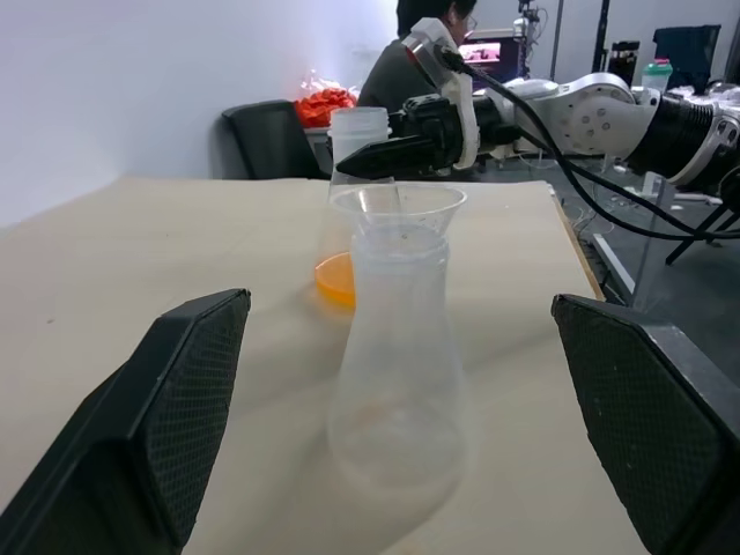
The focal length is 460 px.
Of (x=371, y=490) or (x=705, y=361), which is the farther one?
(x=371, y=490)

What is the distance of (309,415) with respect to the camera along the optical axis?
26.7cm

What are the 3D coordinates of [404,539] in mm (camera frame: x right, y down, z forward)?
(15, 117, 202)

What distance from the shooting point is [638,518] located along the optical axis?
7.0cm

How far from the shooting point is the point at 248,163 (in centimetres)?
100.3

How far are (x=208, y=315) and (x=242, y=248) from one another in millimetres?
433

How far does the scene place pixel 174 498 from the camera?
64 mm

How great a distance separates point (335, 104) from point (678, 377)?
1.223 meters

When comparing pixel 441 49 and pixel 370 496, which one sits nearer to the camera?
pixel 370 496

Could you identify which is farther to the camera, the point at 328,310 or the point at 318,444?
the point at 328,310

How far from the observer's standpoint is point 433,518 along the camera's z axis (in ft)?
0.688

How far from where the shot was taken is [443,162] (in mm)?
325

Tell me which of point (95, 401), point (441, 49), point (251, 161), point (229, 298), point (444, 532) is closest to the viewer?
point (95, 401)

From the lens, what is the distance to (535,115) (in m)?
0.322

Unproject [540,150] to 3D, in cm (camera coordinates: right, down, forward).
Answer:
(13.1, -9.8, 34.9)

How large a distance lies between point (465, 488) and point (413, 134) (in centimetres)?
22.7

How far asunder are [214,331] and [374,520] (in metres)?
0.170

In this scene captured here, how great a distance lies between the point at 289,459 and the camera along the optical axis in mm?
241

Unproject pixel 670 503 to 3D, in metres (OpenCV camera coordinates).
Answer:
(0.042, 0.032, 0.064)

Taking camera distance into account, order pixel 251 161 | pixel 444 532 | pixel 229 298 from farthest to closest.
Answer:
pixel 251 161 > pixel 444 532 > pixel 229 298

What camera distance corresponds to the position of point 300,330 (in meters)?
0.348

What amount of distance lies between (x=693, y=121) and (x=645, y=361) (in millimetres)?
329
